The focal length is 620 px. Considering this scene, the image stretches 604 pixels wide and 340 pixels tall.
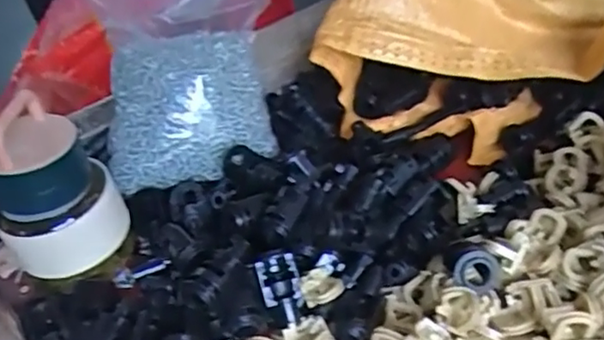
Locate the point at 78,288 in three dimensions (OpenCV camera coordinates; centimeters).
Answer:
(-15.5, 8.2, 43.8)

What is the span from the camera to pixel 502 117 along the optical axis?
1.678ft

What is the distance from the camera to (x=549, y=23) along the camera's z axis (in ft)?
1.685

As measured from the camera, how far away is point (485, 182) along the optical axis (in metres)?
0.474

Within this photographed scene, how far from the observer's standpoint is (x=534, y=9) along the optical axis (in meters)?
0.511

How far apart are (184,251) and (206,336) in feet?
0.184

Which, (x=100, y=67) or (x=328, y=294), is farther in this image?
(x=100, y=67)

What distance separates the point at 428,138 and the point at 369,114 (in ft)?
0.228

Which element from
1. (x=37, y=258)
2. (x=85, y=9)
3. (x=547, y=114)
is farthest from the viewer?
(x=85, y=9)

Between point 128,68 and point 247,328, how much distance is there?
230mm

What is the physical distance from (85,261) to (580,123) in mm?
365

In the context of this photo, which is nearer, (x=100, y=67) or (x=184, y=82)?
(x=184, y=82)

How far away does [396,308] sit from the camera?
15.38 inches

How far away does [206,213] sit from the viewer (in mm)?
451

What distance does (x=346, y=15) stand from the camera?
50.3 centimetres

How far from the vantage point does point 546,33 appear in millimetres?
516

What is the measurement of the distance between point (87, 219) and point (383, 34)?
260 mm

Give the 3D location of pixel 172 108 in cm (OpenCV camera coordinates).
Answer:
(-9.7, -4.6, 47.7)

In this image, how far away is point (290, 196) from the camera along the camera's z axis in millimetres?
418

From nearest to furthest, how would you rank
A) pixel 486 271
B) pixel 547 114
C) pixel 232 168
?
pixel 486 271
pixel 232 168
pixel 547 114

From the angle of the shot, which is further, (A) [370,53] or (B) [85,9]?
(B) [85,9]

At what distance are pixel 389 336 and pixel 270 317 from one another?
8.2 cm

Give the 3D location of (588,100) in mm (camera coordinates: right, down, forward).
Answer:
(239, -58, 511)
